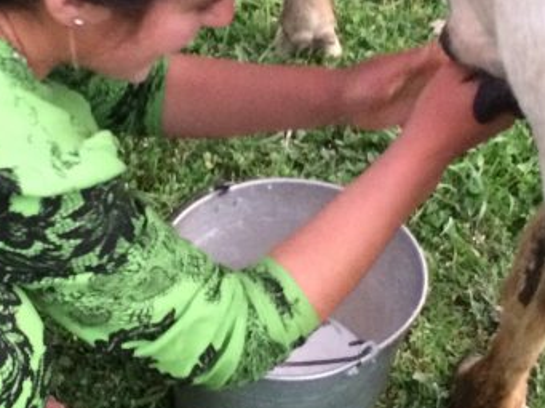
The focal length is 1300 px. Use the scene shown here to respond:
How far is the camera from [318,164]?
3.20 meters

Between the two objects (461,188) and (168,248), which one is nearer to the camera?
(168,248)

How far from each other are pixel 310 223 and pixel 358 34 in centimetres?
159

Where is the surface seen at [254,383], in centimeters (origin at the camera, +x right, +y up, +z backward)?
(-3, -31, -222)

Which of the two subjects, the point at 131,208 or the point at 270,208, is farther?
the point at 270,208

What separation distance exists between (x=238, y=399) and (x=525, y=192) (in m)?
1.12

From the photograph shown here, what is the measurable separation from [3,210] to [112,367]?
1.15 m

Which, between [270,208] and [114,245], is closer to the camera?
[114,245]

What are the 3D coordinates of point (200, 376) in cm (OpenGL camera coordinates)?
(-11, -26, -194)

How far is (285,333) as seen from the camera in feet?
6.48

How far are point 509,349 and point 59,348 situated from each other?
3.11 ft

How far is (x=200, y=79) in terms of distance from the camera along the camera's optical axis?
8.08 ft

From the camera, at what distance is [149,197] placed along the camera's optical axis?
120 inches

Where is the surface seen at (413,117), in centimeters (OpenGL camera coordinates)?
(22, 13, -203)

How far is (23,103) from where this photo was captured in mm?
1676

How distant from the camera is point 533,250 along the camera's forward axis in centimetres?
243

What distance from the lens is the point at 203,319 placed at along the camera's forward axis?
188 centimetres

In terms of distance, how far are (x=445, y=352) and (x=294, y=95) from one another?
0.73 metres

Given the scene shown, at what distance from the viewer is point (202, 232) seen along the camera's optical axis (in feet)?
8.36

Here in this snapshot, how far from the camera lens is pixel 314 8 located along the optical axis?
3.39 m

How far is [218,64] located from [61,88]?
52cm

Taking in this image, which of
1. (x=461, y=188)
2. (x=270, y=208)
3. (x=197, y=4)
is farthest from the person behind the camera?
(x=461, y=188)

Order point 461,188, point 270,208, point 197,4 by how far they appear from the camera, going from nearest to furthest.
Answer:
point 197,4 → point 270,208 → point 461,188
